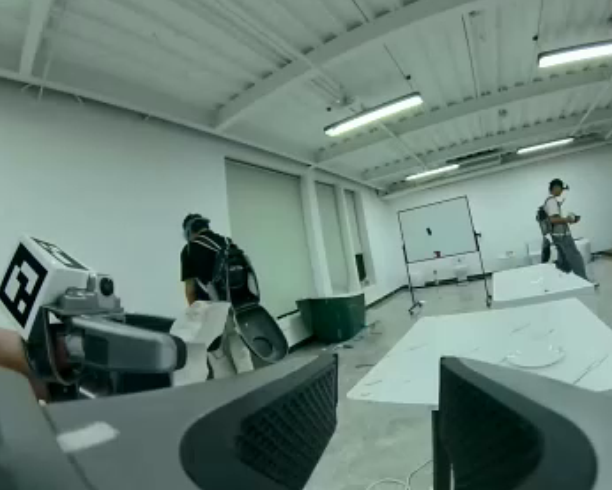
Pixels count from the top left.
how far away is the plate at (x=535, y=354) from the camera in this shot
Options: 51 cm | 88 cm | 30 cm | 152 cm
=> 51 cm
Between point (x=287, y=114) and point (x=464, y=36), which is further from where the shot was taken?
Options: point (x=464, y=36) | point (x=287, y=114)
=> point (x=287, y=114)
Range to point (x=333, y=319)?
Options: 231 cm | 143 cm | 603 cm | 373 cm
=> 373 cm
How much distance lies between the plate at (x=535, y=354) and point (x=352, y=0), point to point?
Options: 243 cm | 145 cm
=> 243 cm
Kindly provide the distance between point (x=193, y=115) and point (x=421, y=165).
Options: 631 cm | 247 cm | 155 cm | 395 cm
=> 395 cm
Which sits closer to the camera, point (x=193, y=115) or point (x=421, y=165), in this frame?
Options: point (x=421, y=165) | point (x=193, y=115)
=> point (x=193, y=115)
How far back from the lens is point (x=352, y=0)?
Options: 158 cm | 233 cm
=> 158 cm
